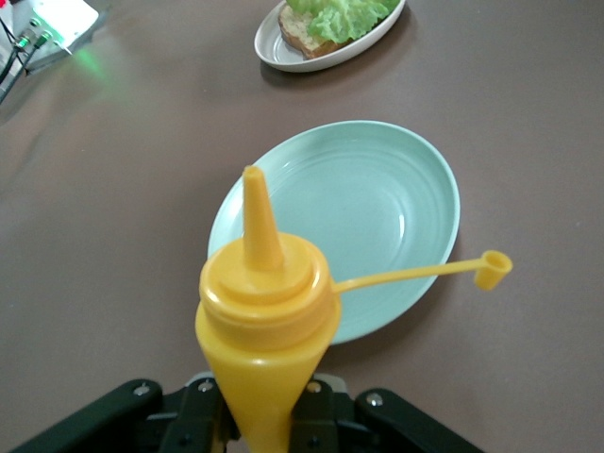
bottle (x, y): (269, 312)
